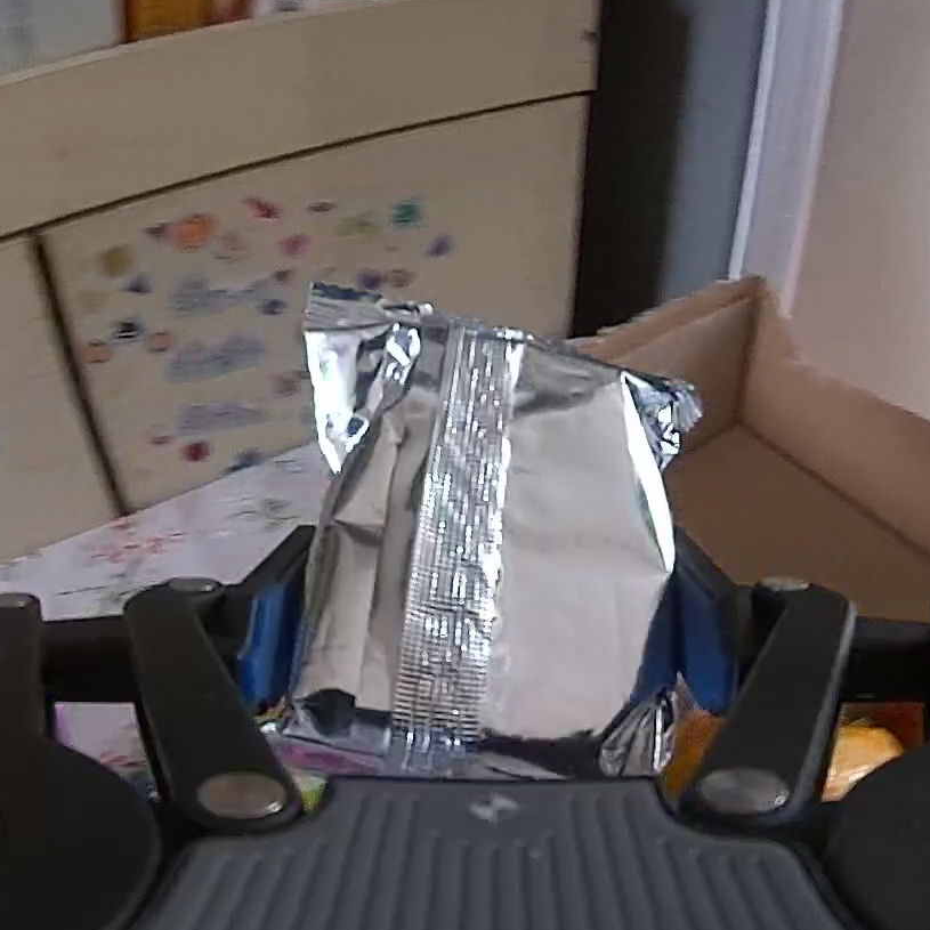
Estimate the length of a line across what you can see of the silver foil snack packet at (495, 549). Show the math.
Real size ~ 5.3 cm
Opposite edges: (320, 521), (670, 578)
Size in pixels = sqrt((670 - 320)**2 + (578 - 521)**2) = 355 px
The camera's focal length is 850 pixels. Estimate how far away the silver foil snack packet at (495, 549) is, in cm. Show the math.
Distance = focal length * real size / size in pixels = 850 * 5.3 / 355 = 12.7 cm
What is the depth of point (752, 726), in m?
0.068
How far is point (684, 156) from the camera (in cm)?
48.0
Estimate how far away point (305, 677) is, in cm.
10.8
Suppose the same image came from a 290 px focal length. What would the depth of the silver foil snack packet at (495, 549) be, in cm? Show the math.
Distance = focal length * real size / size in pixels = 290 * 5.3 / 355 = 4.3 cm
